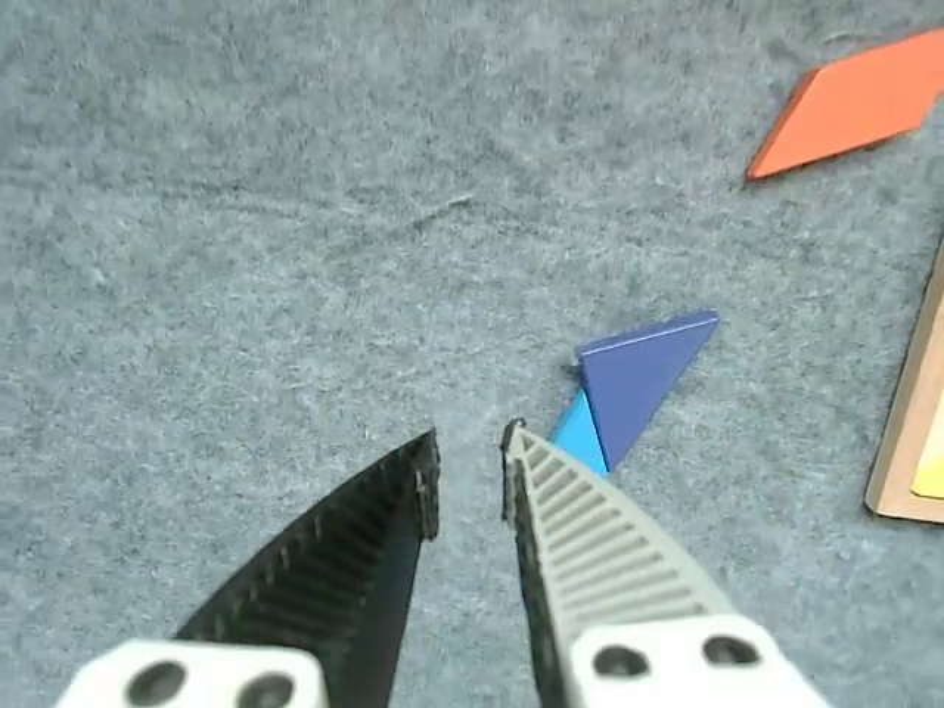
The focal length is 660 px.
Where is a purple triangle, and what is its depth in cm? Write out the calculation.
Pixel: (636, 373)
Endpoints: (593, 341), (666, 393)
Span in pixels = √((666 - 593)² + (393 - 341)²) = 90 px
Physical span ≈ 3.0 cm
Distance = focal length × physical span / span in pixels = 660 × 3.0 / 90 = 22.0 cm
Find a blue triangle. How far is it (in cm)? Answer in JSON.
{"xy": [580, 435], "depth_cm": 23.0}
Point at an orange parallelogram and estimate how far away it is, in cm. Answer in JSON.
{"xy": [856, 101], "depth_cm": 19.6}
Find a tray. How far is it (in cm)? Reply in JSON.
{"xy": [897, 457], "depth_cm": 22.8}
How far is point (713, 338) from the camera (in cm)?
22.6
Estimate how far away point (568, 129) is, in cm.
20.7
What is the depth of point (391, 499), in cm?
11.3
